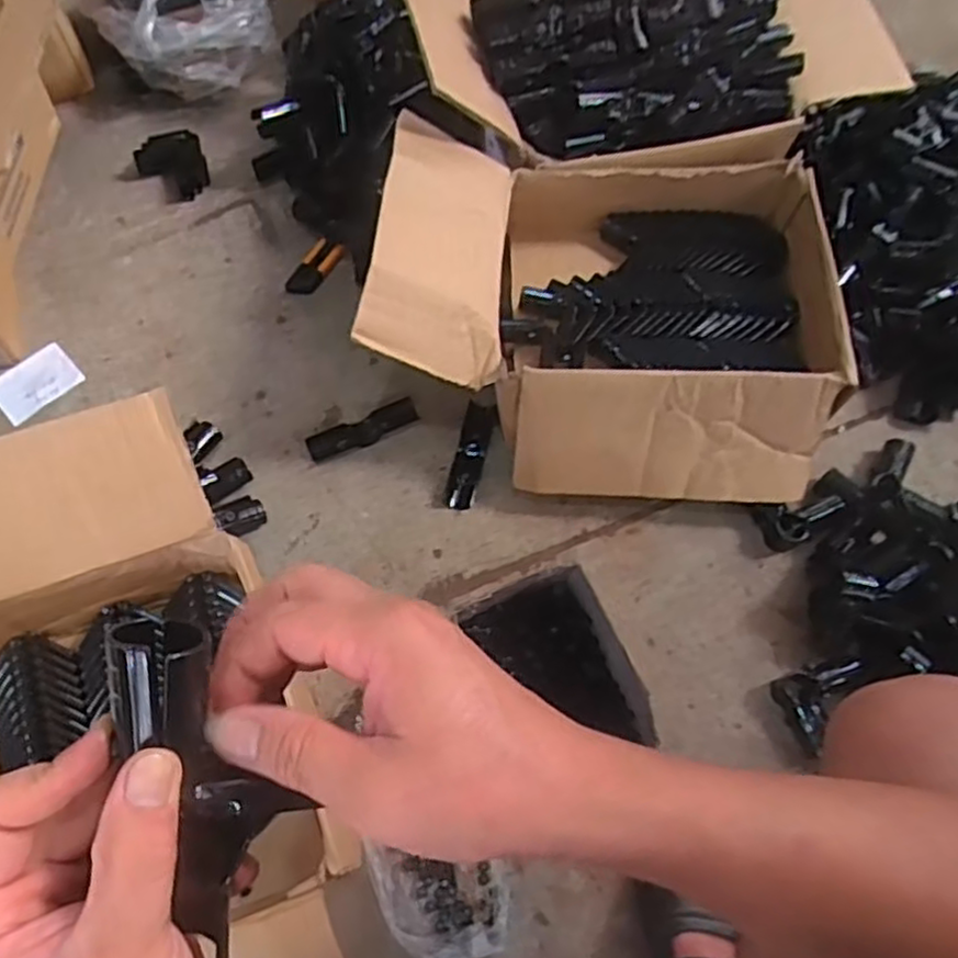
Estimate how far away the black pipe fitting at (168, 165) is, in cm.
97.6
